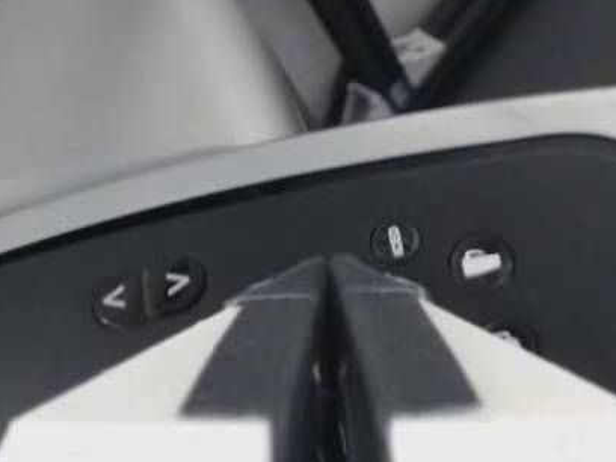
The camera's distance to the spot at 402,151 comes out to 17.8 centimeters.
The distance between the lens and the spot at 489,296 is 16.3 centimeters.
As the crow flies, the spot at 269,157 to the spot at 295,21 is 26.6 centimeters.
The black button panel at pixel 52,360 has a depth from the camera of 17.8 centimeters.
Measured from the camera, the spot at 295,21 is 43.7 centimeters away.
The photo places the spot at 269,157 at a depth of 18.3 centimeters.
